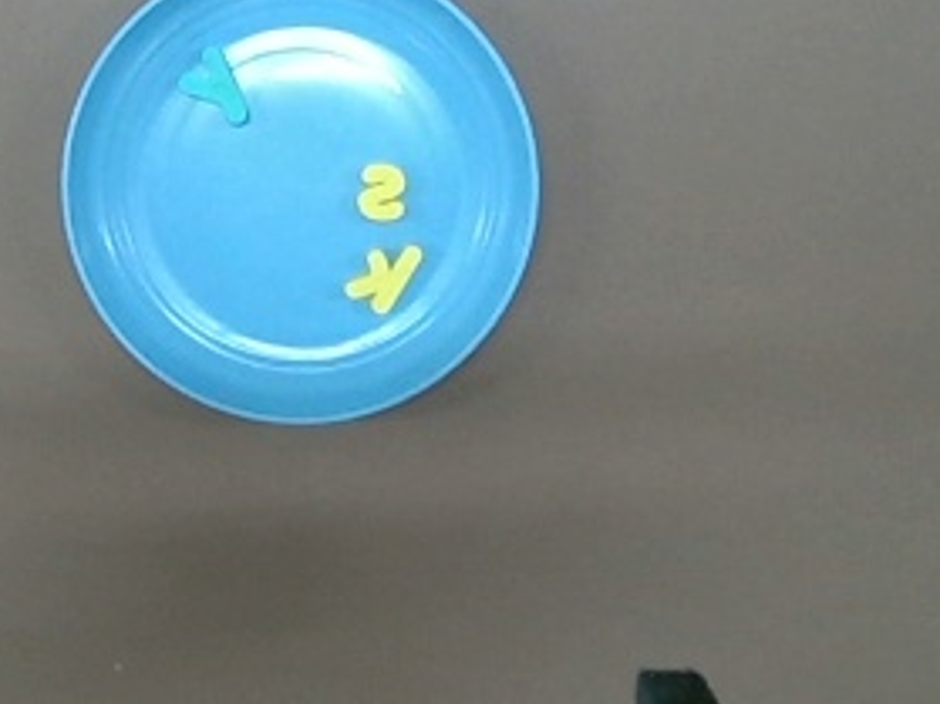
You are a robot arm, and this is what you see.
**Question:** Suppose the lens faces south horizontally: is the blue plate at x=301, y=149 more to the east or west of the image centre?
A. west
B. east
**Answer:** B

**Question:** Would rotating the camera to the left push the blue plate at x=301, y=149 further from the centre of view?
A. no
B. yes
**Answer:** A

